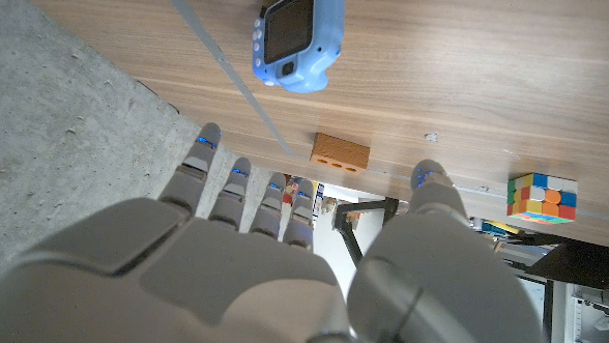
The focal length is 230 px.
Prompt: Tell me which of the spot at pixel (62, 138) and the spot at pixel (140, 23) sits nearer to the lens. Answer in JSON.
Response: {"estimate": "spot at pixel (140, 23)"}

Prompt: What's the range from the camera to the spot at pixel (343, 261), in millimeters? Answer in JSON.
Response: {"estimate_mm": 2308}

Prompt: From the viewpoint of this shot, is the spot at pixel (502, 133) under 200 mm away? Answer in JSON.
Response: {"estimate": false}

Prompt: What depth would a depth sensor at the camera report for the spot at pixel (578, 118), in millimeters? Answer in JSON.
Response: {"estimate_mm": 215}

Prompt: Check: the spot at pixel (232, 65) nearer than 500 mm to camera? Answer in JSON.
Response: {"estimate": true}

Prompt: What's the spatial distance between the spot at pixel (339, 244) and the spot at pixel (343, 261), in millimeters? Answer in JSON.
Response: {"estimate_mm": 164}

Prompt: I need to know: is the spot at pixel (339, 244) over 5000 mm from the camera? Answer in JSON.
Response: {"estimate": false}

Prompt: How long would a straight line from the spot at pixel (232, 65) to the spot at pixel (62, 138) be, in millimeters? Answer in JSON.
Response: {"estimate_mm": 267}

